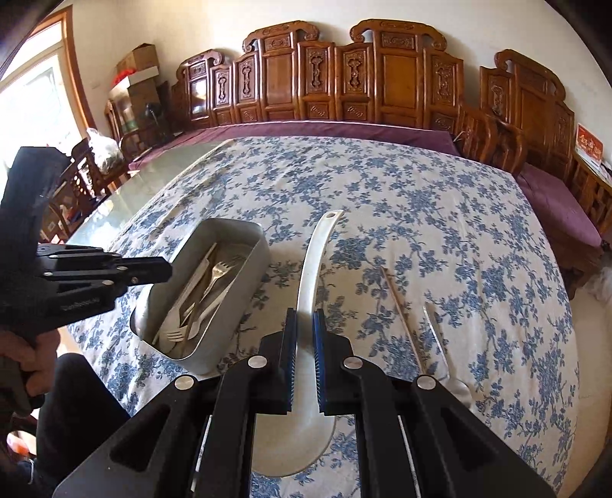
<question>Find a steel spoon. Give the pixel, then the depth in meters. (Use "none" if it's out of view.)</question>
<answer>(458, 388), 0.186 meters</answer>
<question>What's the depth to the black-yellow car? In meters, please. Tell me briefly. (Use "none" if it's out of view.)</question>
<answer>none</answer>
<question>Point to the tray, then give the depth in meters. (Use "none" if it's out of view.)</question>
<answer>(208, 358), 0.222 meters</answer>
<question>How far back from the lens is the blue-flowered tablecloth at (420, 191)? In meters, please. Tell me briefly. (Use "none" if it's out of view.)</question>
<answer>Approximately 0.424 meters.</answer>
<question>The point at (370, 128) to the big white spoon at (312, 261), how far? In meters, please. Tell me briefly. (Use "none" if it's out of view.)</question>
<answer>It comes to 1.125 meters.</answer>
